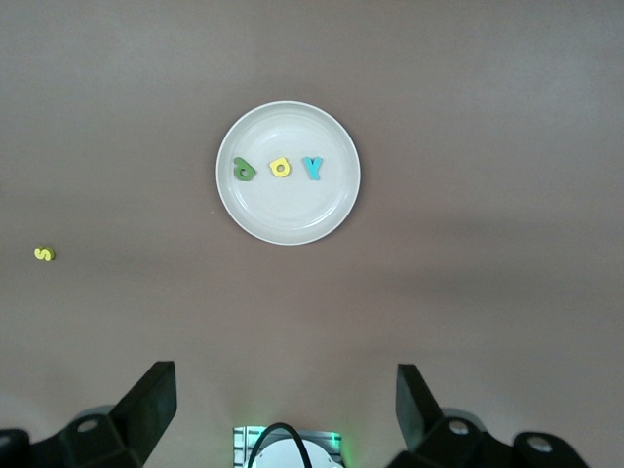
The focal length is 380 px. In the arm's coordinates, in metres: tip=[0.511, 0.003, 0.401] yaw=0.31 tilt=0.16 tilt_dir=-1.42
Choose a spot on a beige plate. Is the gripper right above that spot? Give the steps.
Beige plate: pixel (289, 214)
Spot straight below the gripper: (311, 202)
Error right in the image ≈ -0.032 m
Error up in the image ≈ -0.018 m
Image right, in the arm's axes = (cos(yaw), sin(yaw)) = (cos(0.31), sin(0.31)) = (0.952, 0.305)
Image up, in the arm's axes = (-sin(yaw), cos(yaw)) = (-0.305, 0.952)
Move = error right × image right + error up × image up = -0.032 × (0.952, 0.305) + (-0.018) × (-0.305, 0.952) = (-0.025, -0.027) m
New position = tip + move = (0.511, 0.003) + (-0.025, -0.027) = (0.486, -0.024) m
Length of the move = √((-0.025)² + (-0.027)²) = 0.037 m
Lined up (within 0.02 m)? 0.037 ≥ 0.02, so no
